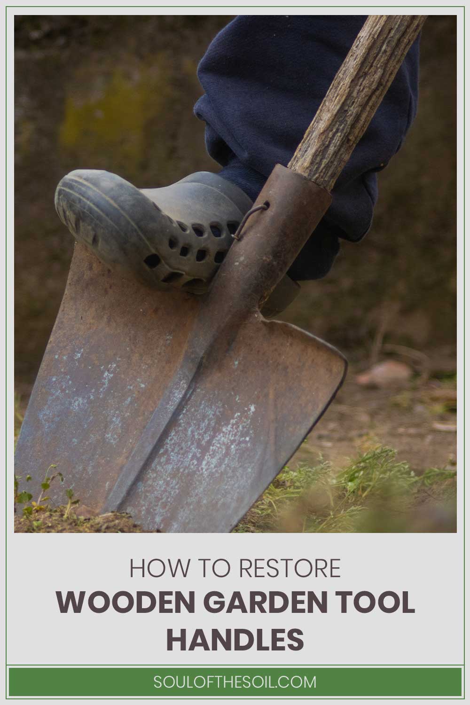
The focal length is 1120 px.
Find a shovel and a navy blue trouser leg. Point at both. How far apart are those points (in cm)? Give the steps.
Shovel: pixel (207, 354), depth ≈ 105.8 cm
Navy blue trouser leg: pixel (283, 108), depth ≈ 109.9 cm
Difference across the image ≈ 25.3 cm
Depth difference = 109.9 − 105.8 = 4.1 cm
Straight-line distance = √(difference across the image² + depth difference²) = √(25.3² + 4.1²) = 25.6 cm
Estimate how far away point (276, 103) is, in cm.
110.0
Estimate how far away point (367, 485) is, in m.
1.24
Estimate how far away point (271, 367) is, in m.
1.04
